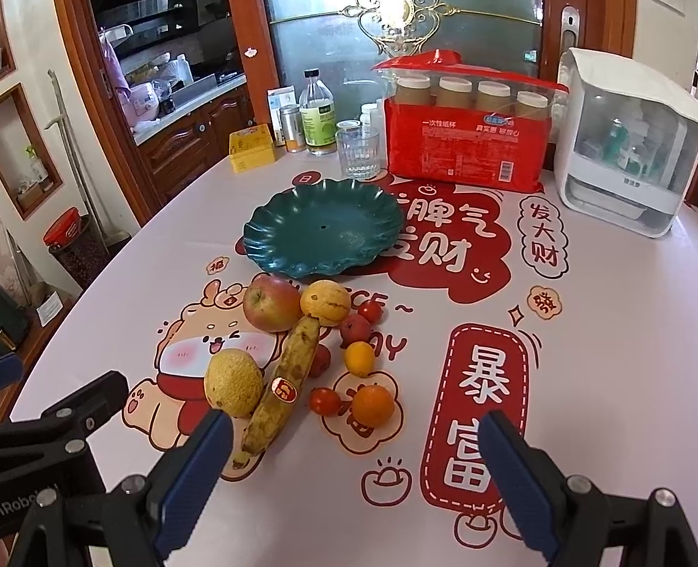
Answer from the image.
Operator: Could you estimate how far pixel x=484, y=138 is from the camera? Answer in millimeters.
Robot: ~508 millimeters
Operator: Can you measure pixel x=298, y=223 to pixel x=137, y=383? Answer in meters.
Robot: ~0.34 meters
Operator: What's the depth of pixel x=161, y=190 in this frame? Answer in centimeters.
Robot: ~139 centimeters
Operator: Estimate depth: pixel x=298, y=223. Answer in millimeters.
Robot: ~537 millimeters
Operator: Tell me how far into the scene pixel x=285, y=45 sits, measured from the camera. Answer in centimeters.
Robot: ~68 centimeters
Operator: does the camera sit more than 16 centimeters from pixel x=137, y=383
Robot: Yes
